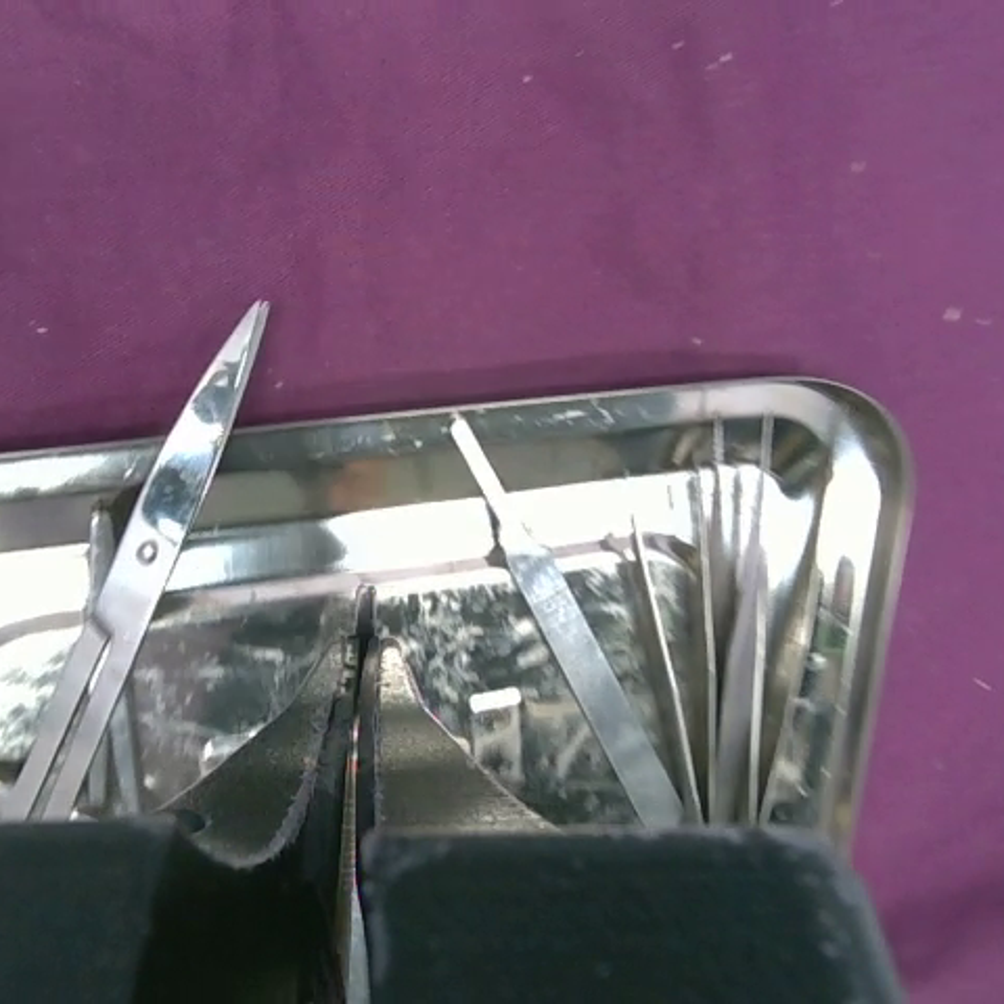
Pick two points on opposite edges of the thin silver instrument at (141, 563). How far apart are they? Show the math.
Real span ~ 1.0 cm
Opposite edges: (117, 553), (169, 576)
Span in pixels = sqrt((169 - 117)**2 + (576 - 553)**2) = 57 px
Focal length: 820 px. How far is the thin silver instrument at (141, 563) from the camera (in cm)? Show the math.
Depth = focal length * real span / span in pixels = 820 * 1.0 / 57 = 14.4 cm
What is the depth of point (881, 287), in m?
0.170
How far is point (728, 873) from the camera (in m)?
0.032
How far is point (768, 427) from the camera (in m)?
0.172
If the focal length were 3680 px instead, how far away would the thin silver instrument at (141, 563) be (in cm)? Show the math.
Depth = focal length * real span / span in pixels = 3680 * 1.0 / 57 = 64.6 cm
